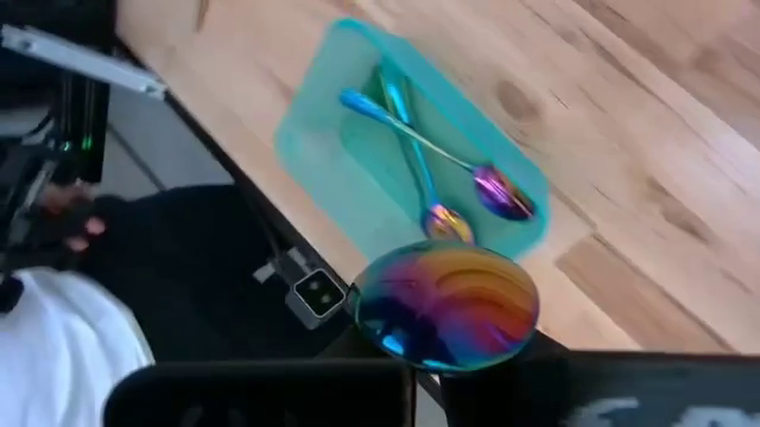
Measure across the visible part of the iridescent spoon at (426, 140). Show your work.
True size ≈ 16.9 cm
Endpoints: (356, 90), (531, 216)
Apparent size = √((531 - 356)² + (216 - 90)²) = 216 px
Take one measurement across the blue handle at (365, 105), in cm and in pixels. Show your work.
True size ≈ 4.7 cm
Endpoints: (341, 93), (393, 119)
Apparent size = √((393 - 341)² + (119 - 93)²) = 58 px
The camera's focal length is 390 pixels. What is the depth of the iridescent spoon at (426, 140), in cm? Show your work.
Depth = focal length · true size / apparent size = 390 · 16.9 / 216 = 30.5 cm
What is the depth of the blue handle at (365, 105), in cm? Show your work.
Depth = focal length · true size / apparent size = 390 · 4.7 / 58 = 31.6 cm
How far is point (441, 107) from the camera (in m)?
0.29
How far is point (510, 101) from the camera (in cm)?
26.4
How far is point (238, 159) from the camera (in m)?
0.44
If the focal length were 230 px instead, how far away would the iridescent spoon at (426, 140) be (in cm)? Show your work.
Depth = focal length · true size / apparent size = 230 · 16.9 / 216 = 18.0 cm
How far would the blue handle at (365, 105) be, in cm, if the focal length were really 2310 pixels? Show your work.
Depth = focal length · true size / apparent size = 2310 · 4.7 / 58 = 187.2 cm
